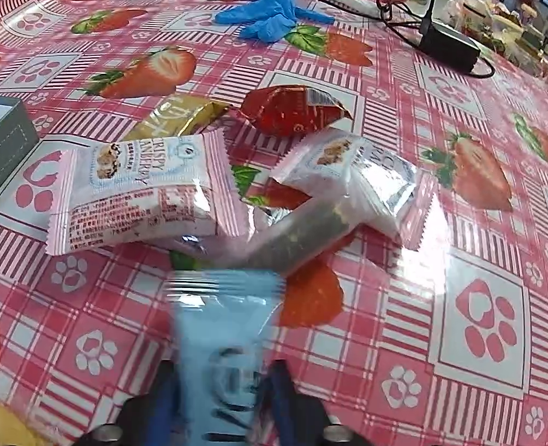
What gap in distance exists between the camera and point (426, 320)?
0.142 meters

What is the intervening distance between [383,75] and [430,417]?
266mm

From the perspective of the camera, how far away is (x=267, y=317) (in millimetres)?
114

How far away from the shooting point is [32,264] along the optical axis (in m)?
0.131

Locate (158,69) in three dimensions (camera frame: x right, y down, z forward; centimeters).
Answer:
(-8.4, -12.4, 23.5)

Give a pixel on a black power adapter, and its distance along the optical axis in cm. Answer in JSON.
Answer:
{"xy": [451, 46], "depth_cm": 31.6}

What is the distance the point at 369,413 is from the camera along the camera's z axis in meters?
0.115

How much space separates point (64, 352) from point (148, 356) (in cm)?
3.8

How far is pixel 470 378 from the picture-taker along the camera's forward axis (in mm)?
128

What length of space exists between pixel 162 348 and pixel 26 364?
0.063 metres

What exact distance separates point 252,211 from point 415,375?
10.1cm

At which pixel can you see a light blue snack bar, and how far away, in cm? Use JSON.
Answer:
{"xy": [221, 396], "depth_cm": 9.9}

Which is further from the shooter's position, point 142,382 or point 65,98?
point 65,98

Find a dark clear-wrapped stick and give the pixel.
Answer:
(301, 232)

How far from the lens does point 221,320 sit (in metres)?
0.110

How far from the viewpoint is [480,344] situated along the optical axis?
0.454ft

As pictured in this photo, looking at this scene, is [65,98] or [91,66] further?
[91,66]

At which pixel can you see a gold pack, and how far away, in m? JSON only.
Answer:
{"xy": [177, 119], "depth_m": 0.176}

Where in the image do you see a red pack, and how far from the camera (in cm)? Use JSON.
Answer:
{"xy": [292, 108], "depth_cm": 17.8}

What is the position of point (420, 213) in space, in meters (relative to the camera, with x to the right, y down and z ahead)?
(0.074, -0.007, 0.159)

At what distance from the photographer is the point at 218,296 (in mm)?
114

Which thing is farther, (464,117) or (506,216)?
(464,117)
